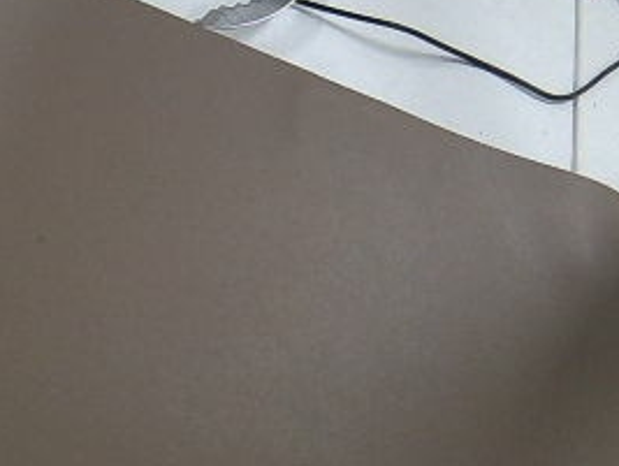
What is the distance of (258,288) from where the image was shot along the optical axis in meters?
0.38

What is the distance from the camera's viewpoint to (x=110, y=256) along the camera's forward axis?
0.36m

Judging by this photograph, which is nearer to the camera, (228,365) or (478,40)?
(228,365)

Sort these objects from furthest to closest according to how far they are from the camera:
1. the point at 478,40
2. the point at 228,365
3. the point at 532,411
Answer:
the point at 478,40 → the point at 532,411 → the point at 228,365

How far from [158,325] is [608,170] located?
383 millimetres

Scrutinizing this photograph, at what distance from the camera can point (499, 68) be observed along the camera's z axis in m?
0.66

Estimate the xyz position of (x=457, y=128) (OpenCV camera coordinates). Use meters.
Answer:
(0.080, -0.057, 0.624)

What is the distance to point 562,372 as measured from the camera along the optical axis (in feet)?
1.39

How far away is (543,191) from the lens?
465 millimetres

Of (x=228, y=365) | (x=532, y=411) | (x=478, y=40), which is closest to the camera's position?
(x=228, y=365)

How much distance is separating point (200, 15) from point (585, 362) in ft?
0.90

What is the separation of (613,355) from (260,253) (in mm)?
150

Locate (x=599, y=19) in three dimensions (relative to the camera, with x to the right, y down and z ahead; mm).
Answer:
(178, -132, 725)

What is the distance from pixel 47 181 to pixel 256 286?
8.1 centimetres

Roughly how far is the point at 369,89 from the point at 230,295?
0.862ft

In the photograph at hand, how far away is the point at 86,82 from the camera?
1.274 feet

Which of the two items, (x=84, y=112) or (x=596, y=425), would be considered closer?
(x=84, y=112)

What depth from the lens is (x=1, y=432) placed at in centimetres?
31.2

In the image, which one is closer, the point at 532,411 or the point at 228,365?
the point at 228,365

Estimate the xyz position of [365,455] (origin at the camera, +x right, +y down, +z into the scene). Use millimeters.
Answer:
(19, 75, 367)

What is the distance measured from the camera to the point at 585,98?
683 mm

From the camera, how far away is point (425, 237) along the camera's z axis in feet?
1.40
